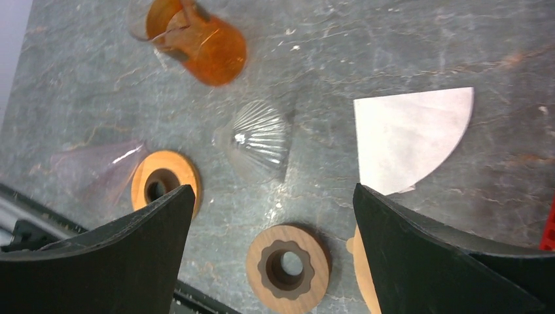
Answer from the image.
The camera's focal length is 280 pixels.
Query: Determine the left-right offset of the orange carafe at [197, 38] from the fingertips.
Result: Left 3.3 inches.
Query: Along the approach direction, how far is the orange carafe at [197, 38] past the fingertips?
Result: 8.6 inches.
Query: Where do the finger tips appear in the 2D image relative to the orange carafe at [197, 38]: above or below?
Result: Below.
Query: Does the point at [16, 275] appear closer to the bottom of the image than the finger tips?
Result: Yes.
